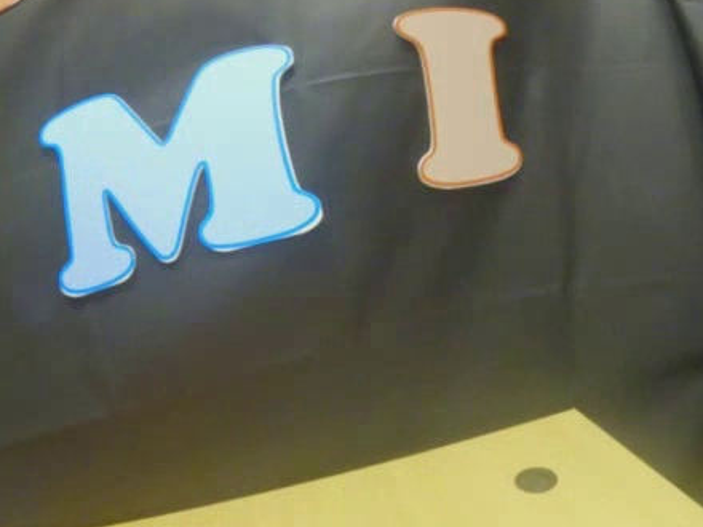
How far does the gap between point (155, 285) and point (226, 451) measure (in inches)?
10.56

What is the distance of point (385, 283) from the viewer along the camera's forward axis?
0.669 meters

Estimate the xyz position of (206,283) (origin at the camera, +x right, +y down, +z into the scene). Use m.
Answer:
(-0.183, 0.021, 0.638)

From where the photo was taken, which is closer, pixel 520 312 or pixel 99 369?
pixel 99 369

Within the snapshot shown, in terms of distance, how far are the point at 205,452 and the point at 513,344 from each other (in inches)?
18.41

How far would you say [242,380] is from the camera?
0.645 m

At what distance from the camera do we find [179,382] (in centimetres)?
63.3

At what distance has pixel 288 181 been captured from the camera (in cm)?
64.7

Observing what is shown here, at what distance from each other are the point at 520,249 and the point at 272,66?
0.447 m

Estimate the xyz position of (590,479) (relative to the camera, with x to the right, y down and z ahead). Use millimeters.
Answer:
(283, 283, 507)

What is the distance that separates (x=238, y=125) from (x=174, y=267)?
0.218 metres

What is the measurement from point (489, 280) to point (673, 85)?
44.3cm

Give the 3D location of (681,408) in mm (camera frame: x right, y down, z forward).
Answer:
(497, 224, 627)

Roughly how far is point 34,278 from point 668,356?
35.73 inches

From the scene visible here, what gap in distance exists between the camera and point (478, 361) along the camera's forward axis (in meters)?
0.688

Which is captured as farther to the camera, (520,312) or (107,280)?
(520,312)

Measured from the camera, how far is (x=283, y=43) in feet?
2.122

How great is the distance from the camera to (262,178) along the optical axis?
64.3cm

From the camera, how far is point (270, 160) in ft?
2.114

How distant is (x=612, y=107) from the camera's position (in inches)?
25.88
